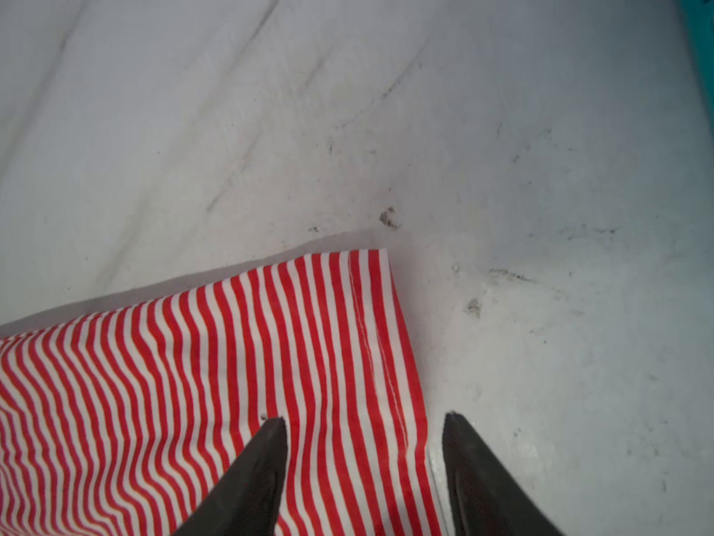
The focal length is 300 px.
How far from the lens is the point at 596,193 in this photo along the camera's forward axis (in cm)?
12.7

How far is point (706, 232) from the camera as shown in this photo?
122 mm

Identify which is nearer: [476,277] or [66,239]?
[476,277]

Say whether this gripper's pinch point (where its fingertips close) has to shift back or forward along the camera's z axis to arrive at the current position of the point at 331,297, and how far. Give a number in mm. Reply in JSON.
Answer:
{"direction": "forward", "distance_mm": 52}

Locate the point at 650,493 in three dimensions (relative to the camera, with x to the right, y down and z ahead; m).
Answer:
(0.133, 0.095, 0.136)

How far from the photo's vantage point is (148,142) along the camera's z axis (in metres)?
0.161

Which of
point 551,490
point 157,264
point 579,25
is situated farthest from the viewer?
point 157,264

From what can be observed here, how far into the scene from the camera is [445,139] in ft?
0.445

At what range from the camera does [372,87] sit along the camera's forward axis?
139mm

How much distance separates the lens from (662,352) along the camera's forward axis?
0.424 feet

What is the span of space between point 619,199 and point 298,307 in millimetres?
151

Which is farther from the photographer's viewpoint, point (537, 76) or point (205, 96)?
point (205, 96)

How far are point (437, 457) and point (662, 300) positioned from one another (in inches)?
4.73

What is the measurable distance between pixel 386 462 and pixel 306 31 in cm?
20.2

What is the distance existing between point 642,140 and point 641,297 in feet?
0.205

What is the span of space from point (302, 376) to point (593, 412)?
137mm

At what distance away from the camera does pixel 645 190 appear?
12.4cm

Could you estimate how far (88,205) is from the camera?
171mm

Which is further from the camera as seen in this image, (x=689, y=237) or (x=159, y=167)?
(x=159, y=167)

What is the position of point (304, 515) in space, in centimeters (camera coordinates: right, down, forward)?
(-2.8, 12.3, 16.5)

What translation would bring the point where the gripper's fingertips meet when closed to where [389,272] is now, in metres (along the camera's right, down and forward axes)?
(0.015, -0.046, 0.044)

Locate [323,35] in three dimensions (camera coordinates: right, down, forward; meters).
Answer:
(-0.016, -0.103, 0.140)

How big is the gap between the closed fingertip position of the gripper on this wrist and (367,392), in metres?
0.056

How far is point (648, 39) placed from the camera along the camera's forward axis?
118 millimetres

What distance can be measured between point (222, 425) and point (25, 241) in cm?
15.6

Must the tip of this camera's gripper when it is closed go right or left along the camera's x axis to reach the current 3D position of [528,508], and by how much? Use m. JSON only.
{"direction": "right", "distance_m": 0.034}

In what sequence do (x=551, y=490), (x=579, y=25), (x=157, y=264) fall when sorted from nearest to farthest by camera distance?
(x=579, y=25) → (x=551, y=490) → (x=157, y=264)
